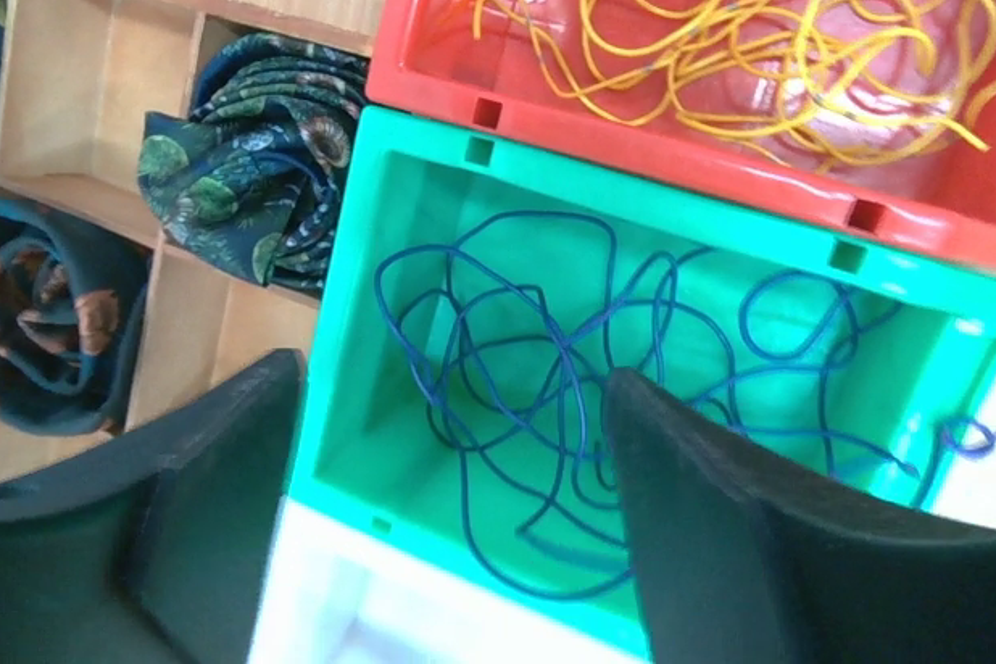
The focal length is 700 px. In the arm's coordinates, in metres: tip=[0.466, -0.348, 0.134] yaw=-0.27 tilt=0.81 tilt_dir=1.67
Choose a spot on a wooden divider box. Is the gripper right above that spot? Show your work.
Wooden divider box: pixel (83, 86)
Spot straight below the gripper: (567, 300)
Error right in the picture ~ -0.206 m
Error up in the picture ~ 0.081 m
Picture right, in the arm's axes = (cos(yaw), sin(yaw)) = (cos(-0.27), sin(-0.27)) = (0.964, -0.267)
Picture up, in the arm's axes = (-sin(yaw), cos(yaw)) = (0.267, 0.964)
Move = error right * picture right + error up * picture up = -0.206 * (0.964, -0.267) + 0.081 * (0.267, 0.964) = (-0.177, 0.133) m
New position = tip + move = (0.466, -0.348) + (-0.177, 0.133) = (0.289, -0.215) m
Distance to move = sqrt((-0.177)**2 + 0.133**2) = 0.221 m
Lined up (within 0.02 m)? 0.221 >= 0.02, so no
